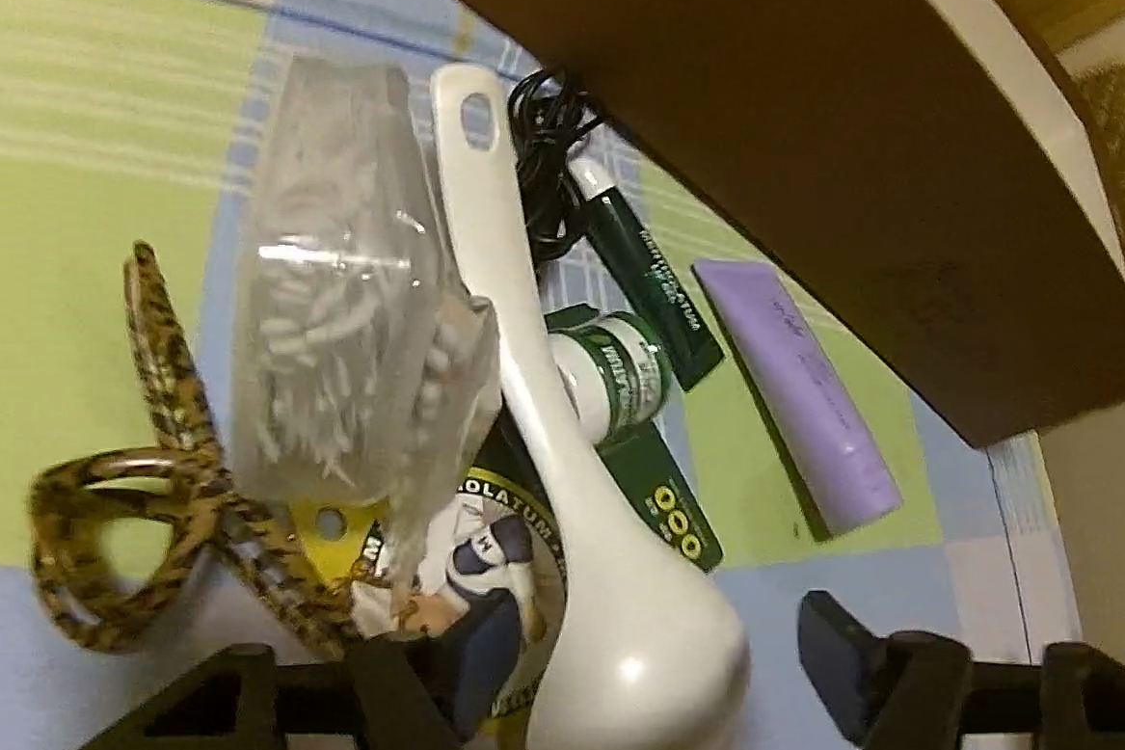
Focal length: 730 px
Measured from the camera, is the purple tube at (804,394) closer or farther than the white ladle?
farther
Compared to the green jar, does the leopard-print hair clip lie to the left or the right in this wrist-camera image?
left
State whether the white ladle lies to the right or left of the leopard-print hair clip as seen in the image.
right
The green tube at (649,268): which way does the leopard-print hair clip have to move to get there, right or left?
right
